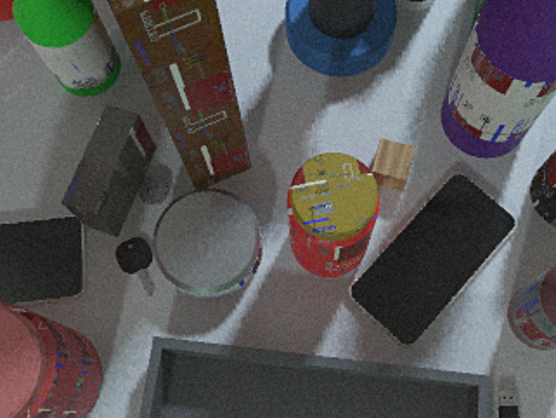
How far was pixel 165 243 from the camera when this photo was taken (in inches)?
23.60

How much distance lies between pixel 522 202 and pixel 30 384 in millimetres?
405

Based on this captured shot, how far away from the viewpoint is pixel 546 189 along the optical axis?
23.19 inches

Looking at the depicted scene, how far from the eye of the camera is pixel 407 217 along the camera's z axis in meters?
0.63

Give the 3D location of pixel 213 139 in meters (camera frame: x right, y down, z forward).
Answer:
(-0.047, -0.051, 0.560)

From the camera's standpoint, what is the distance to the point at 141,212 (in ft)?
2.11

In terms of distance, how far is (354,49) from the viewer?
2.099 ft

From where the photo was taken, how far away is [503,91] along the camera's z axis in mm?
524

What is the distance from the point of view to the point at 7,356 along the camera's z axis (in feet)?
1.55

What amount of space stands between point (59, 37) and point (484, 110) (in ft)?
1.06

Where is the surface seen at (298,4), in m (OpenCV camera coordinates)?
(0.018, -0.177, 0.654)

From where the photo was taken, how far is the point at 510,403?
0.58 metres
